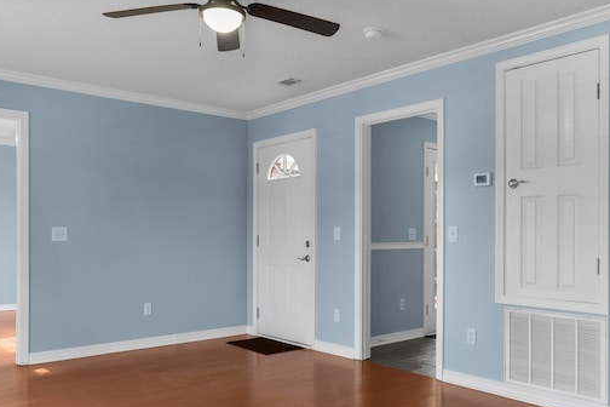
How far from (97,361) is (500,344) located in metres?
3.53

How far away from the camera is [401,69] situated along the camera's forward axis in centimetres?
460

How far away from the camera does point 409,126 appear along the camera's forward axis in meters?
5.97

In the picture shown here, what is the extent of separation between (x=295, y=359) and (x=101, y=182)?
2535mm

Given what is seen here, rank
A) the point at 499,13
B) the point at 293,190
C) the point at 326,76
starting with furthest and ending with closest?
1. the point at 293,190
2. the point at 326,76
3. the point at 499,13

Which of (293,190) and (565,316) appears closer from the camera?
(565,316)

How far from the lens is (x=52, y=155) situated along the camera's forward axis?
16.8 feet

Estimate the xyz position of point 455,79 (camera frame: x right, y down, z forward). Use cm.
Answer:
(118, -97, 422)

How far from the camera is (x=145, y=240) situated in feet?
18.6

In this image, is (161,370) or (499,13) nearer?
(499,13)

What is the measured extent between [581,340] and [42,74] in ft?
15.8

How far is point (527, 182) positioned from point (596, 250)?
25.2 inches

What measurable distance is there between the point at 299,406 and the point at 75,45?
3.07 meters

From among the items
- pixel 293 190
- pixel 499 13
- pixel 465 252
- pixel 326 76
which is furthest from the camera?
pixel 293 190

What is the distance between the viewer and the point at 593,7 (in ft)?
10.8

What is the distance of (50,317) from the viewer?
5.04 meters

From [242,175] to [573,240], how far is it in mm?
3901

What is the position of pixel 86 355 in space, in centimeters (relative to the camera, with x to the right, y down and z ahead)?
(-205, 143, 521)

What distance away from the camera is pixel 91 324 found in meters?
5.28

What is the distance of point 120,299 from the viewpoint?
5.47 metres

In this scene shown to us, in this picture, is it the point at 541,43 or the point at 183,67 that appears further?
the point at 183,67

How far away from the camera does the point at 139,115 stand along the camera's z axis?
5657 millimetres

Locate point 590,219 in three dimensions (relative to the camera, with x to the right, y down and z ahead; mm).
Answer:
(1796, 103, 3344)
